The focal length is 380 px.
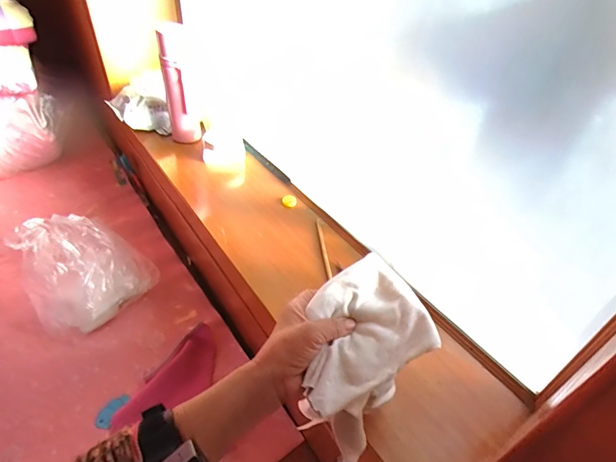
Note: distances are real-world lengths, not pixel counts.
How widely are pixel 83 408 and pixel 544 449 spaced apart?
2.504 ft

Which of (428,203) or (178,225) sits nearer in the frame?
(178,225)

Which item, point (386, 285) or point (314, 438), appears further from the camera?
point (314, 438)

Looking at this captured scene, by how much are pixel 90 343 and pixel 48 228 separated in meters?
0.259

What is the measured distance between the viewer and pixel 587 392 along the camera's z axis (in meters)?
0.196

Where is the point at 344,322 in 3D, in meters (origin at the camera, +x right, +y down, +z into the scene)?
(0.040, 0.099, 0.413)

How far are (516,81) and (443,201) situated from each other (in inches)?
24.12

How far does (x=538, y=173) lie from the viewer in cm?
126.8

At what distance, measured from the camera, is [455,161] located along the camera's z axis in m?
1.283

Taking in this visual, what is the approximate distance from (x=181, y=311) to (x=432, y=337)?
650mm

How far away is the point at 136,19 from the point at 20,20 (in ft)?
1.268

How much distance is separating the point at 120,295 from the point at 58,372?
177mm

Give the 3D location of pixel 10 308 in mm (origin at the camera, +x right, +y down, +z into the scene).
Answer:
(-700, 182, 894)

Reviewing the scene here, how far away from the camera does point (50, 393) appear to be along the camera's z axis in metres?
0.708

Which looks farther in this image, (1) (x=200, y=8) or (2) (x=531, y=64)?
(2) (x=531, y=64)

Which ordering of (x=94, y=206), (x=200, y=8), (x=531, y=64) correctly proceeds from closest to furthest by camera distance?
(x=200, y=8), (x=94, y=206), (x=531, y=64)

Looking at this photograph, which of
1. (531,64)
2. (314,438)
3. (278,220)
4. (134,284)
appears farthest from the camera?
(531,64)

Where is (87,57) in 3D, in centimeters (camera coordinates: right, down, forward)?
(-62.7, -49.2, 108.0)

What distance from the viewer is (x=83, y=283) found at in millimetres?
750

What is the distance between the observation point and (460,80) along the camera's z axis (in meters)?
1.486

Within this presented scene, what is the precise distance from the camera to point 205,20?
105.9 cm

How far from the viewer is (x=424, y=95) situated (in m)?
1.430

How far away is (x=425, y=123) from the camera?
4.329 ft
